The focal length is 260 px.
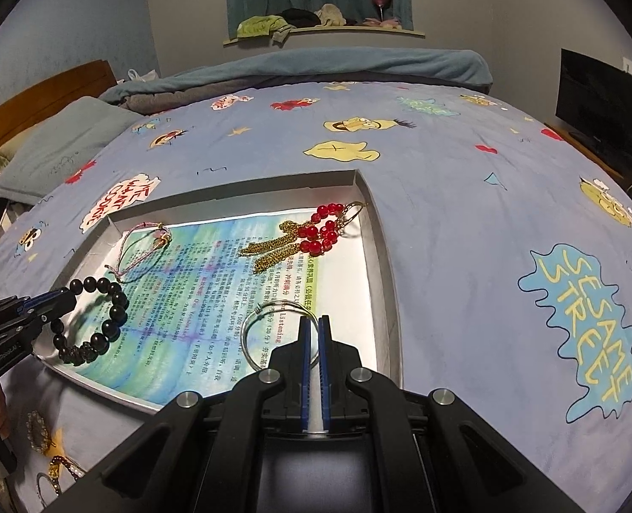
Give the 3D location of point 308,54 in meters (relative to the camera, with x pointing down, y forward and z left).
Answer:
(-0.812, 0.821, 0.024)

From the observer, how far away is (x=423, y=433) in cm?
6.3

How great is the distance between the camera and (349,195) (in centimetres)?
21.6

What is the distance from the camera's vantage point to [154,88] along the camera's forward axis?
84.4 cm

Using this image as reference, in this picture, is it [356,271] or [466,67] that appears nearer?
[356,271]

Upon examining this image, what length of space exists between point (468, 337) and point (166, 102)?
126.2cm

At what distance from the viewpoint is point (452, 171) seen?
10.47 inches

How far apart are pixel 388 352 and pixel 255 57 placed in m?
1.167

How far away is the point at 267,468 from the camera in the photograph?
0.088m

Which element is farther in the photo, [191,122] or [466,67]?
[466,67]

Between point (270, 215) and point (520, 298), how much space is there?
21.3 cm

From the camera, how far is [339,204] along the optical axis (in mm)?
218

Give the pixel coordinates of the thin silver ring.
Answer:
[268, 336]

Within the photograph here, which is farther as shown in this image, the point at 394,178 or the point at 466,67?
the point at 466,67

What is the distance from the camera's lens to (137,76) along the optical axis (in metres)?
1.245

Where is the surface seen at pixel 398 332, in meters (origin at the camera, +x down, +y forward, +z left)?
(0.030, 0.099, -0.033)

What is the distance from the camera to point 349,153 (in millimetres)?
314

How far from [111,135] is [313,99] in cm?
78.5
